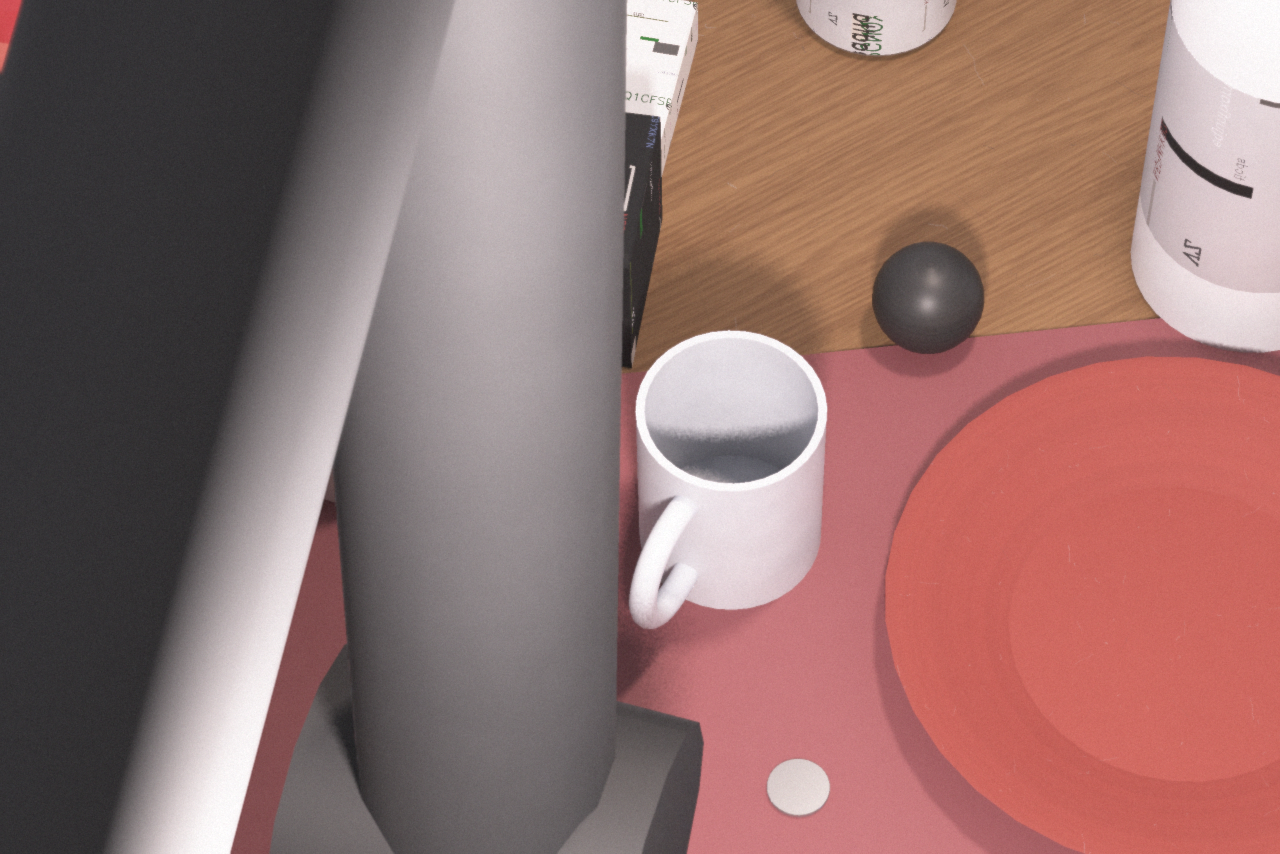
### what length is the mug located at (730, 437)
(Unit: feet) Tell me briefly.
0.3 feet.

### The mug located at (730, 437) less wide than 0.13 feet? Yes or no?
No.

### What's the as-the-crow-flies distance from the mug located at (730, 437) to the ball located at (928, 297) in feet? Tell me briefly.
Roughly 0.3 feet.

### For this image, determine the depth of the ball. (Unit: feet) Tell me briefly.
Roughly 4.6 feet.

### Tell me how far into the scene the mug located at (730, 437) sits, measured from the camera. (Unit: feet) Answer in a sentence.
It's about 4.6 feet away.

